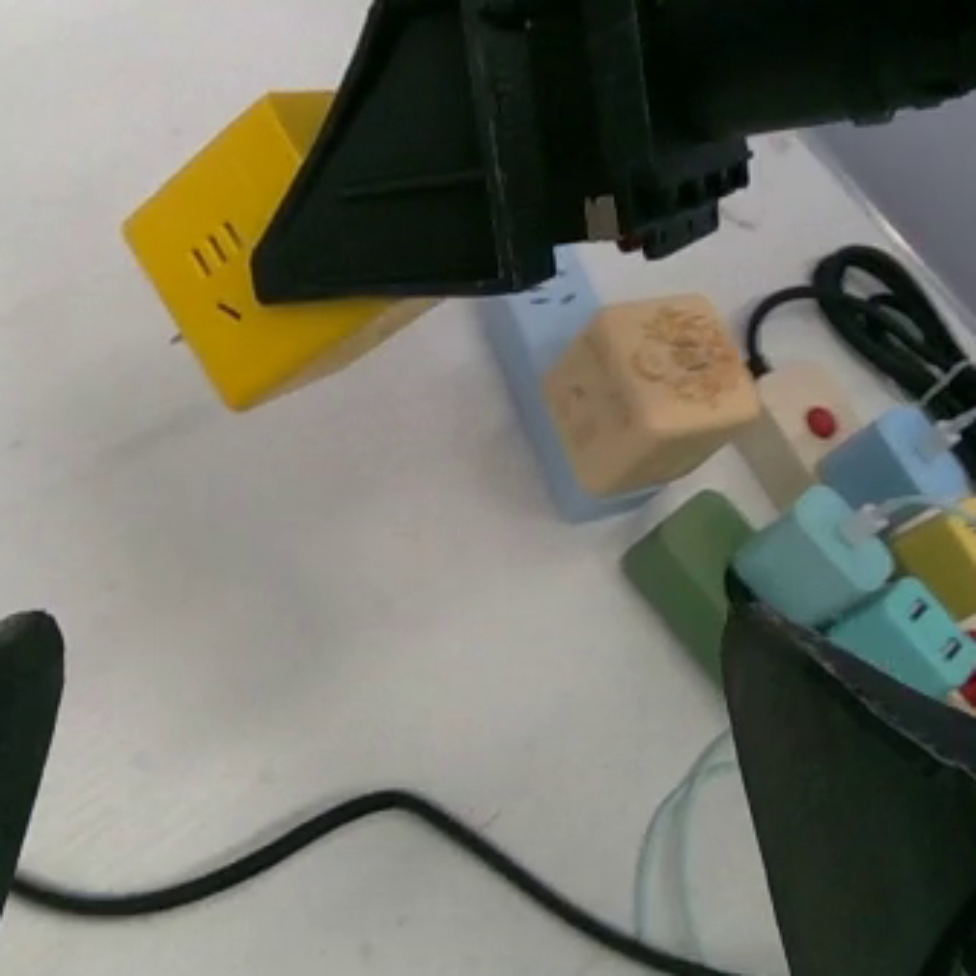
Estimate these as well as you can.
Q1. Which word wrongly describes where the beige cube at (653, 386) is relative to the yellow plug-cube at (195, 233), right or left?
A1. Left.

Q2. Starting above the beige cube at (653, 386), does the gripper need to move left in the image to reach the yellow plug-cube at (195, 233)?
A2. Yes.

